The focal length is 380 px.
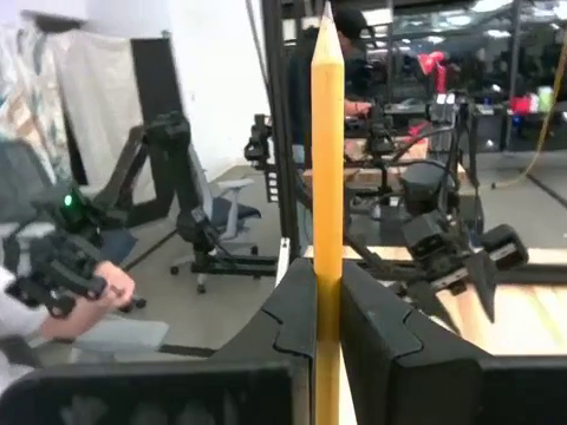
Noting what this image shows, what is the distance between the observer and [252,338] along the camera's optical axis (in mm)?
65

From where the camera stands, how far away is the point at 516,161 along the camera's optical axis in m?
4.437

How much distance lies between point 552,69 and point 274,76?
4.544m

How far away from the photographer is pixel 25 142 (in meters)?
2.068

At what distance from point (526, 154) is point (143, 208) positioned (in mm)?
4242

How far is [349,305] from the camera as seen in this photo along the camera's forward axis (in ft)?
0.274

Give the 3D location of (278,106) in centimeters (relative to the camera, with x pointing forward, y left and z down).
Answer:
(81.1, 1.0, -22.3)

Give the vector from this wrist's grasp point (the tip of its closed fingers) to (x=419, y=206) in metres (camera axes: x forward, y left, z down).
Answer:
(0.408, -0.171, -0.027)

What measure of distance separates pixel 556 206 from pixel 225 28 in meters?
3.468

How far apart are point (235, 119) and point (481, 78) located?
282.0 cm

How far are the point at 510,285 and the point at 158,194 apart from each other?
329.2 centimetres

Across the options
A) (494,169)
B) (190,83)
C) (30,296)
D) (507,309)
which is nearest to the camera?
(30,296)

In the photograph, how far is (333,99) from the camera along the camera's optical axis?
86mm

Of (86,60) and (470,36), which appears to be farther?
(470,36)

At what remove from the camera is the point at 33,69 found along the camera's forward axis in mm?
2479

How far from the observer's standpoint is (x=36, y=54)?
2520 millimetres

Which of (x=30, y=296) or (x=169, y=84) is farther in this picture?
(x=169, y=84)

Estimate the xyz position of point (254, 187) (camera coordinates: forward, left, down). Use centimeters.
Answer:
(302.4, 22.3, -20.0)

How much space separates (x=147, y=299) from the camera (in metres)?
2.542

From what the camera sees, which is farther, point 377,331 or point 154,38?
point 154,38

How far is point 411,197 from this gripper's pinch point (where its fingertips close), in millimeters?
440

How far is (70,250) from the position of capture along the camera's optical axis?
0.638 metres

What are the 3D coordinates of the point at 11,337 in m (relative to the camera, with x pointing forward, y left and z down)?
(0.802, 0.557, 0.255)

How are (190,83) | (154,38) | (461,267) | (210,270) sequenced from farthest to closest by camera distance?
(190,83) → (154,38) → (210,270) → (461,267)

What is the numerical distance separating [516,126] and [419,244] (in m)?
4.689

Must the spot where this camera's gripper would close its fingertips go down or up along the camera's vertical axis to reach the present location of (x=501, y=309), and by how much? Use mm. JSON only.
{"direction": "down", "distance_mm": 178}

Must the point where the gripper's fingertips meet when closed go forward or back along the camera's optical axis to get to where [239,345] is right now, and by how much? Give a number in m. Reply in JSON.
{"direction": "back", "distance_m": 0.046}
